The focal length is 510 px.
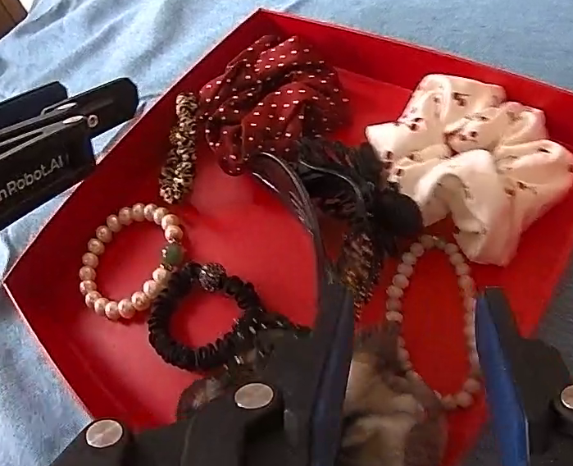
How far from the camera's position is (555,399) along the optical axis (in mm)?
72

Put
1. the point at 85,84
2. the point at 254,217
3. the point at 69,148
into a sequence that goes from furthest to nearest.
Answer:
1. the point at 85,84
2. the point at 254,217
3. the point at 69,148

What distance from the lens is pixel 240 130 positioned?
0.850 ft

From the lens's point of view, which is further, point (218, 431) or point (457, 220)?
point (457, 220)

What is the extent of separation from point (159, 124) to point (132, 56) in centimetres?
14.3

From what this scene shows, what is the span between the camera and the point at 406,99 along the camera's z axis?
26.2 centimetres

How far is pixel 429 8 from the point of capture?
30.5cm

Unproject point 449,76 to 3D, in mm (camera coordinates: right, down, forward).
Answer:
(74, -72, 214)

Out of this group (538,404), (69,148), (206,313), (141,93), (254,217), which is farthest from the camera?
(141,93)

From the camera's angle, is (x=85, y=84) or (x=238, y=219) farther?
(x=85, y=84)

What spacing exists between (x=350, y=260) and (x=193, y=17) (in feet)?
0.987

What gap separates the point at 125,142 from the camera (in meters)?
0.282

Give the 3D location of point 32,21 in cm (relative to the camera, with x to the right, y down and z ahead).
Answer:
(-33.2, -24.0, 53.2)

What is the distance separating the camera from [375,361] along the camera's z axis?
16.4cm

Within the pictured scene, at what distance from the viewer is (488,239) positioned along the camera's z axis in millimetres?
178

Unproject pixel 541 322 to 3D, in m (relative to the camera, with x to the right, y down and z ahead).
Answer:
(0.100, 0.039, 0.182)

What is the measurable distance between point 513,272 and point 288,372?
136mm

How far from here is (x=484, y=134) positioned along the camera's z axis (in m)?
0.199

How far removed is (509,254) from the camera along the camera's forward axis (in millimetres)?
189

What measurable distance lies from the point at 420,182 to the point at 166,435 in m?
0.140

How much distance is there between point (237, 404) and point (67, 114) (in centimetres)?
13.3

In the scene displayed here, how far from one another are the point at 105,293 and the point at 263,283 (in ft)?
0.314

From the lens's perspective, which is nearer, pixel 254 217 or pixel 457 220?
pixel 457 220
